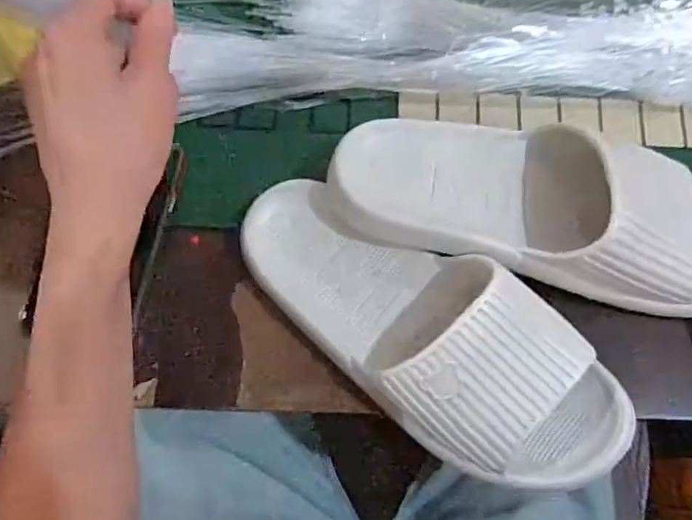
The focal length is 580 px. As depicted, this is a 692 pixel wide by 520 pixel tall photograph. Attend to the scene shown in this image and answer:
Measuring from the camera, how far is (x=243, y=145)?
44.5 cm

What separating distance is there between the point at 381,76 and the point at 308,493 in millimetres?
346

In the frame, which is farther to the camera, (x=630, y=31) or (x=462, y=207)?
(x=630, y=31)

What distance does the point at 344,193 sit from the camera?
1.251ft

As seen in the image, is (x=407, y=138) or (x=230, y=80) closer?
(x=407, y=138)

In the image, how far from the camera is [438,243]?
15.10 inches

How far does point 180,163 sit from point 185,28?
0.110 m

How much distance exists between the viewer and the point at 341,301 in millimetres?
386

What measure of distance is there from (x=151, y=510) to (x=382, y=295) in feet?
0.845

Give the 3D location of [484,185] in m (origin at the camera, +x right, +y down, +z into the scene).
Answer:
(0.093, -0.049, 0.397)

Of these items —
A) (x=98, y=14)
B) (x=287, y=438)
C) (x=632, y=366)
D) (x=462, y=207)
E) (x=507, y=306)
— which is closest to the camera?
(x=98, y=14)

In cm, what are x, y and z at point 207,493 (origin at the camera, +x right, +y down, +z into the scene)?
(-11.2, 19.1, 46.7)

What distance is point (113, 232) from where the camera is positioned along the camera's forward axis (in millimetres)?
267

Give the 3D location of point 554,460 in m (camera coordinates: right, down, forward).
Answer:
(0.126, 0.122, 0.346)

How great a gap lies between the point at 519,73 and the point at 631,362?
23.2 centimetres

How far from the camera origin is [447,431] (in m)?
0.346

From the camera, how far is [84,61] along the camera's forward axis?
10.30 inches

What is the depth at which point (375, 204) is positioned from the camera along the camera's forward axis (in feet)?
1.258

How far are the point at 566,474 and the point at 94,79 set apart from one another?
33.0cm

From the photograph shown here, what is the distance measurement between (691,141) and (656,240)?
14.7 centimetres

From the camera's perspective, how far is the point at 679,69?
17.38 inches

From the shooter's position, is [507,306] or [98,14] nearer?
[98,14]

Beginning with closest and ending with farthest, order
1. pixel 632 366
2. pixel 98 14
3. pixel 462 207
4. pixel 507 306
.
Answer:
pixel 98 14 → pixel 507 306 → pixel 462 207 → pixel 632 366
